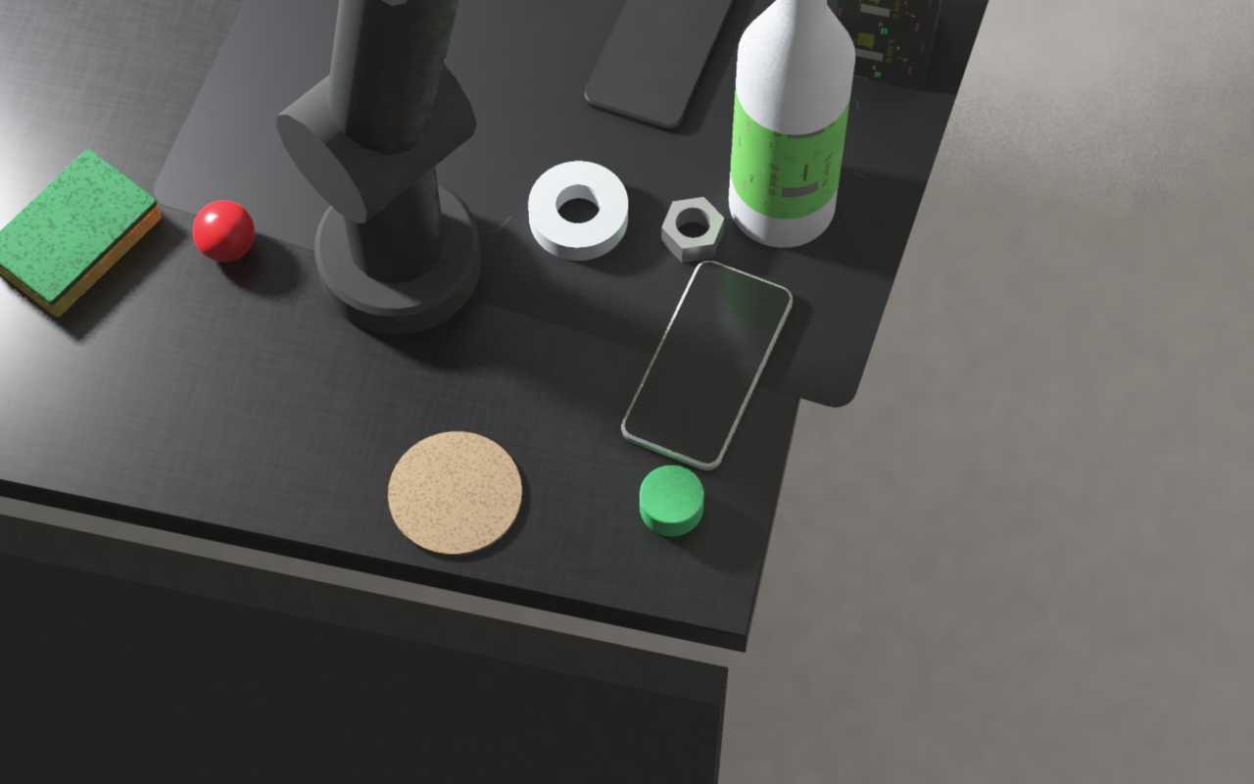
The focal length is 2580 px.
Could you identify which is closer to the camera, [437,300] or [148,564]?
[148,564]

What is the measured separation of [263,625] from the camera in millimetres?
1291

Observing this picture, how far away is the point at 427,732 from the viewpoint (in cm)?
138.8

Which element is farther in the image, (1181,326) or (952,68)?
(1181,326)

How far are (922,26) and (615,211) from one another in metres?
0.250

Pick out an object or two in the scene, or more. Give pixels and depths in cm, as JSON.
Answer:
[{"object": "cylinder", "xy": [671, 500], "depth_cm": 171.2}, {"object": "sponge", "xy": [74, 232], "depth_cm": 180.1}]

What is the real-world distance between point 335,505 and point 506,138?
0.308 metres

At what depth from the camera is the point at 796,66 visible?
163.6 centimetres

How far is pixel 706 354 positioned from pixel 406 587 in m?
0.814

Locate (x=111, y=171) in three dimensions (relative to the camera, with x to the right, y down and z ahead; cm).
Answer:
(-36.4, -15.6, 182.3)

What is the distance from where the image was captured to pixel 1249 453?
8.441 feet

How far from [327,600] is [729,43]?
756mm

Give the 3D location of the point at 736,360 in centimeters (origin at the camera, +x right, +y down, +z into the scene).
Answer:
(7.5, -2.2, 177.3)

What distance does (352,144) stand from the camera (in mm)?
1601

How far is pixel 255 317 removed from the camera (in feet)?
5.904

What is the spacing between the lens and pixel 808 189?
175.5cm

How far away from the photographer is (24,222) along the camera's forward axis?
1.805m

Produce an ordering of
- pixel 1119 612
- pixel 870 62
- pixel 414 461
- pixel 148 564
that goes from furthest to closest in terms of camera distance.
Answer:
pixel 1119 612 > pixel 870 62 > pixel 414 461 > pixel 148 564
